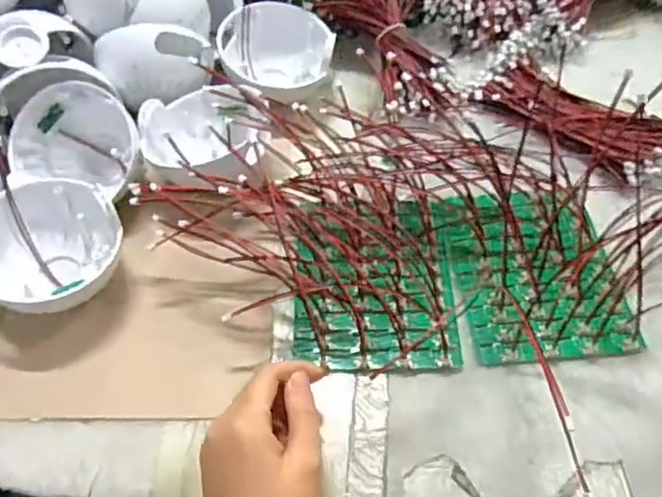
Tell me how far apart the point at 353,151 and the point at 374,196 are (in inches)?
1.66

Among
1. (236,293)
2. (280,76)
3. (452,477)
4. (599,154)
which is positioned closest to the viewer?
(452,477)

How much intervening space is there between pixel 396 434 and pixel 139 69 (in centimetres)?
38.7

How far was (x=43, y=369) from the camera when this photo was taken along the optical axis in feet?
1.56

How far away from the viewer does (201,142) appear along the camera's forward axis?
0.60 m

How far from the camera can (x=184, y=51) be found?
1.905 feet

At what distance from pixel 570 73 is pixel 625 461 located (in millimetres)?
421

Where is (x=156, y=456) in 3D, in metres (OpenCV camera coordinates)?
(-0.120, 0.142, 0.431)

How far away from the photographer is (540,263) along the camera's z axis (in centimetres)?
48.8

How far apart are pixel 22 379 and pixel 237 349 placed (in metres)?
0.16

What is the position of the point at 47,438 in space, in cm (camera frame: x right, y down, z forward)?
(-20.0, 13.3, 44.0)

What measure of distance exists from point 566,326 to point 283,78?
37.1 cm

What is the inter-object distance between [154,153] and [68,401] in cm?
21.5

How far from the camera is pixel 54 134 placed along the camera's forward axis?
563mm

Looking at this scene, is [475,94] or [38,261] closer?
[38,261]

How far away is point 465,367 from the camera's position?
46.9 centimetres

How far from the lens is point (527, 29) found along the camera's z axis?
67.1 cm

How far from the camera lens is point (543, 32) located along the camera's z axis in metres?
0.68

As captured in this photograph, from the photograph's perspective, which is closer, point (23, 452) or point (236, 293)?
point (23, 452)

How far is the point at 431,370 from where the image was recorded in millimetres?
463

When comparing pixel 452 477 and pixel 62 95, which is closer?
pixel 452 477

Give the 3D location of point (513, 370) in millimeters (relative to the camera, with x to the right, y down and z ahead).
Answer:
(136, 91, 472)

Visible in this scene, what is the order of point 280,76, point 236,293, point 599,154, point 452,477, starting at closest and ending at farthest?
point 452,477 < point 236,293 < point 599,154 < point 280,76
